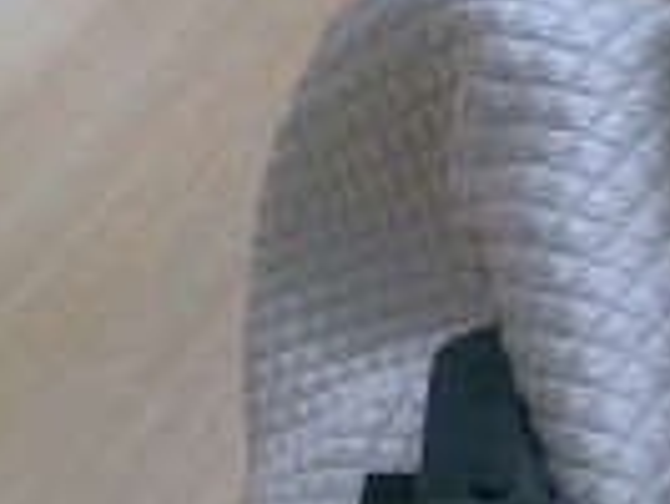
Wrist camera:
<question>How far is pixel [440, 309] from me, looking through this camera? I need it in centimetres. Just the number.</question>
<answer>10.4</answer>
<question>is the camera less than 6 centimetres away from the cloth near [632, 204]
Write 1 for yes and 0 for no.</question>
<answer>0</answer>
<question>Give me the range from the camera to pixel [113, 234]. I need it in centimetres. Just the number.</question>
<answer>19.5</answer>
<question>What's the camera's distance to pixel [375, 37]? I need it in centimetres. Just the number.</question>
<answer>10.2</answer>
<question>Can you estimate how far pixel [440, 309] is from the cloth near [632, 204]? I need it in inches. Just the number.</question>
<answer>1.0</answer>
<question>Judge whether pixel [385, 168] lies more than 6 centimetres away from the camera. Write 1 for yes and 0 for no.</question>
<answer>1</answer>
